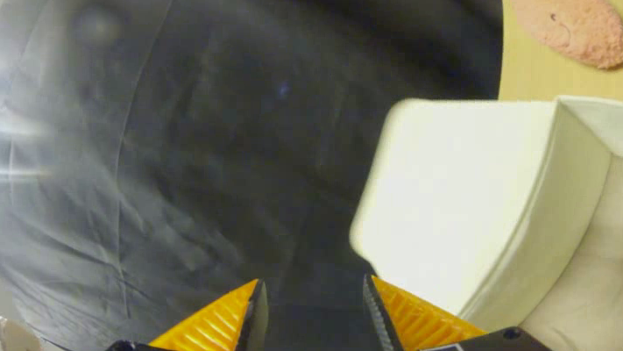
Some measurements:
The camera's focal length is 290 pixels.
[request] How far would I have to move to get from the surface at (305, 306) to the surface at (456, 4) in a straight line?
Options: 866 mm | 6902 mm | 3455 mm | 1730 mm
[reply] 866 mm
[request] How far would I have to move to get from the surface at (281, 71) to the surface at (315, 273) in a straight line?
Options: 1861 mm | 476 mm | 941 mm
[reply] 476 mm
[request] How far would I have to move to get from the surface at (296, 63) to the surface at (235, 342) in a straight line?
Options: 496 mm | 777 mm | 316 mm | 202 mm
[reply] 496 mm
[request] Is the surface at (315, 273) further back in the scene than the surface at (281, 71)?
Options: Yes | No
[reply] Yes
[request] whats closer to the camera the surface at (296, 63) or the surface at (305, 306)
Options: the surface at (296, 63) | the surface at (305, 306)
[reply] the surface at (296, 63)
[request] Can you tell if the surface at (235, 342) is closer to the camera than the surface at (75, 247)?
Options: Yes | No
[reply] Yes
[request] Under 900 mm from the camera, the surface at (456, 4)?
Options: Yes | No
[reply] Yes
